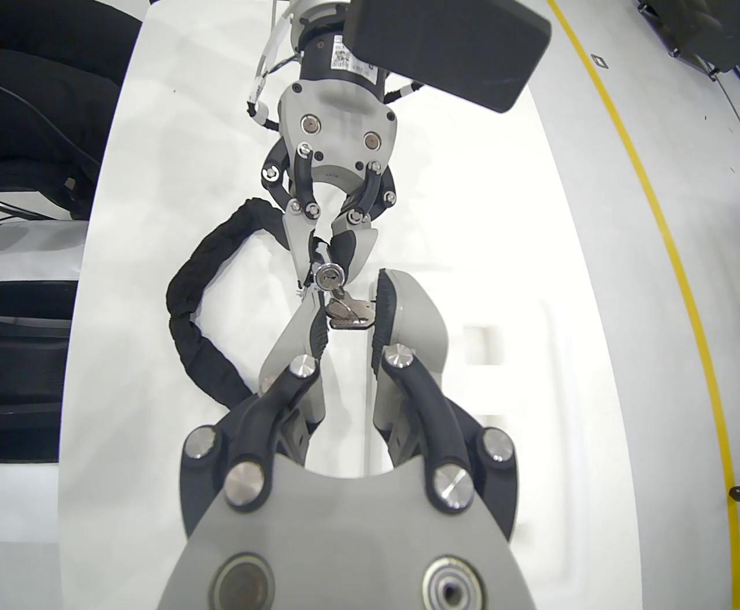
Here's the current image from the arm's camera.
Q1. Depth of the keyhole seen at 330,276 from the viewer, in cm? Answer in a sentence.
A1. From where the picture was taken, the keyhole seen at 330,276 is about 16.8 centimetres away.

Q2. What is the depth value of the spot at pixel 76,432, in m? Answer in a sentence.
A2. The spot at pixel 76,432 appears at a camera distance of 0.232 metres.

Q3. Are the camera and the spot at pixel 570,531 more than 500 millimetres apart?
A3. nope

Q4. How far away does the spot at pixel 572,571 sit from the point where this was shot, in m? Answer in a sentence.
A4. The distance from the camera to the spot at pixel 572,571 is 0.226 metres.

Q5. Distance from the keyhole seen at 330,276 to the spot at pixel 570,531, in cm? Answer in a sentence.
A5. In the real scene, the spot at pixel 570,531 and the keyhole seen at 330,276 are separated by 32.5 centimetres, point to point.

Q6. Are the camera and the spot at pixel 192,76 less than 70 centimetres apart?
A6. yep

